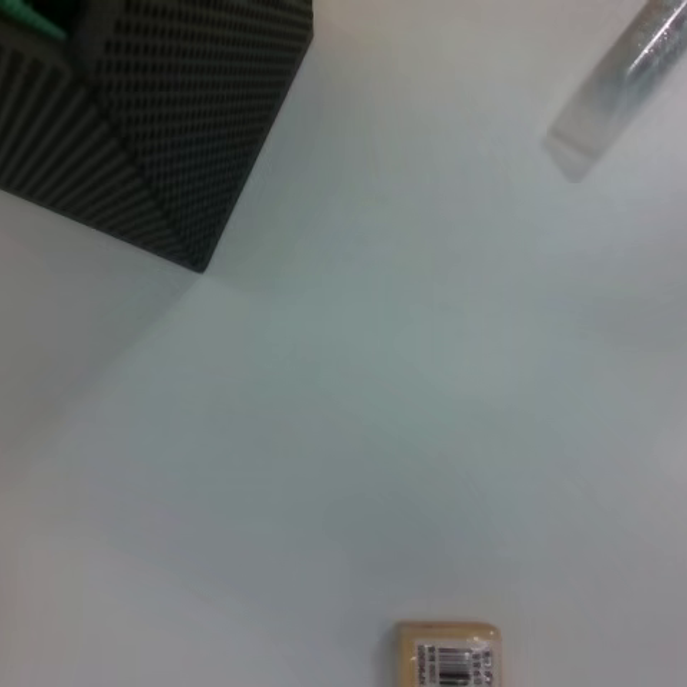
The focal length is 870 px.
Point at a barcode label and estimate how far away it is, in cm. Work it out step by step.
Position in the image: (445, 666)
Endpoints: (417, 664), (493, 664)
Span in pixels = 493 - 417 = 76 px
True span ≈ 1.6 cm
Depth = focal length * true span / span in pixels = 870 * 1.6 / 76 = 18.3 cm
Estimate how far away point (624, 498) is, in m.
0.200
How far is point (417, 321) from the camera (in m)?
0.212
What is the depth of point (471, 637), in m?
0.193
